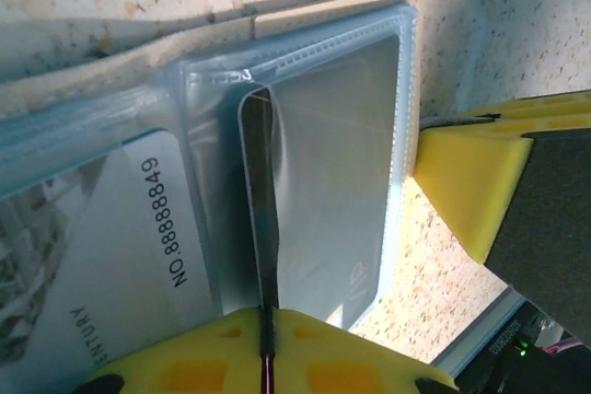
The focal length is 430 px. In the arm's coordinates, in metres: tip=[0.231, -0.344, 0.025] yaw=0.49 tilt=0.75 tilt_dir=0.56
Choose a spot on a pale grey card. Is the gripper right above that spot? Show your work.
Pale grey card: at (77, 274)
Going straight down, the gripper lands at: (227, 298)
Error right in the picture ≈ -0.035 m
Error up in the picture ≈ 0.032 m
Picture right, in the arm's axes = (cos(yaw), sin(yaw)) = (cos(0.49), sin(0.49)) = (0.882, 0.471)
Picture up, in the arm's axes = (-sin(yaw), cos(yaw)) = (-0.471, 0.882)
Move = error right × picture right + error up × picture up = -0.035 × (0.882, 0.471) + 0.032 × (-0.471, 0.882) = (-0.046, 0.012) m
New position = tip + move = (0.231, -0.344) + (-0.046, 0.012) = (0.185, -0.332) m
Length of the move = √((-0.046)² + 0.012²) = 0.048 m
Lined up (within 0.02 m)? 0.048 ≥ 0.02, so no
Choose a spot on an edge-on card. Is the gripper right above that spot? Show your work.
Edge-on card: at (261, 197)
Going straight down, the gripper lands at: (227, 298)
Error right in the picture ≈ -0.001 m
Error up in the picture ≈ 0.032 m
Picture right, in the arm's axes = (cos(yaw), sin(yaw)) = (cos(0.49), sin(0.49)) = (0.882, 0.471)
Picture up, in the arm's axes = (-sin(yaw), cos(yaw)) = (-0.471, 0.882)
Move = error right × picture right + error up × picture up = -0.001 × (0.882, 0.471) + 0.032 × (-0.471, 0.882) = (-0.016, 0.028) m
New position = tip + move = (0.231, -0.344) + (-0.016, 0.028) = (0.215, -0.316) m
Length of the move = √((-0.016)² + 0.028²) = 0.032 m
Lined up (within 0.02 m)? 0.032 ≥ 0.02, so no
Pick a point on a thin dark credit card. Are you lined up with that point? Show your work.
Thin dark credit card: at (261, 219)
Going straight down, the gripper lands at: (227, 298)
Error right in the picture ≈ -0.001 m
Error up in the picture ≈ 0.028 m
Picture right, in the arm's axes = (cos(yaw), sin(yaw)) = (cos(0.49), sin(0.49)) = (0.882, 0.471)
Picture up, in the arm's axes = (-sin(yaw), cos(yaw)) = (-0.471, 0.882)
Move = error right × picture right + error up × picture up = -0.001 × (0.882, 0.471) + 0.028 × (-0.471, 0.882) = (-0.014, 0.024) m
New position = tip + move = (0.231, -0.344) + (-0.014, 0.024) = (0.217, -0.320) m
Length of the move = √((-0.014)² + 0.024²) = 0.028 m
Lined up (within 0.02 m)? 0.028 ≥ 0.02, so no
